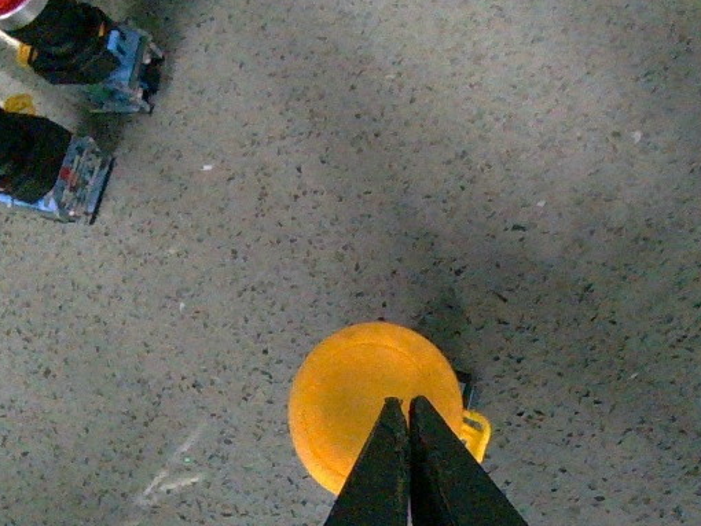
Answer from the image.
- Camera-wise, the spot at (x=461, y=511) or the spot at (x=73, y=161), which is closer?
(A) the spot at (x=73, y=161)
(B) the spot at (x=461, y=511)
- (B)
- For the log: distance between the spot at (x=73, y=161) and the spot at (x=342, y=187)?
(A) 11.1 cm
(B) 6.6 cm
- (A)
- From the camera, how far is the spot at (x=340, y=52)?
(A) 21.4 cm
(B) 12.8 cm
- (A)
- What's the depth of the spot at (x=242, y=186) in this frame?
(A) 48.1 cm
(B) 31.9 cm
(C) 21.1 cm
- (C)
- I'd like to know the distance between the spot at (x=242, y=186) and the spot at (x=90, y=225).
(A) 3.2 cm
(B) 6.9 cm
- (B)
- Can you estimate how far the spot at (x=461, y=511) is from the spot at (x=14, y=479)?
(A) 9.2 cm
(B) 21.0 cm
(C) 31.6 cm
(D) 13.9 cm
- (B)
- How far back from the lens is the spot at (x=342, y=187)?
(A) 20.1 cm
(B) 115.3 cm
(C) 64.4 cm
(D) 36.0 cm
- (A)
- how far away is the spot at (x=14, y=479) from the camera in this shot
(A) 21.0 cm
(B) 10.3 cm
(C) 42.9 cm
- (A)
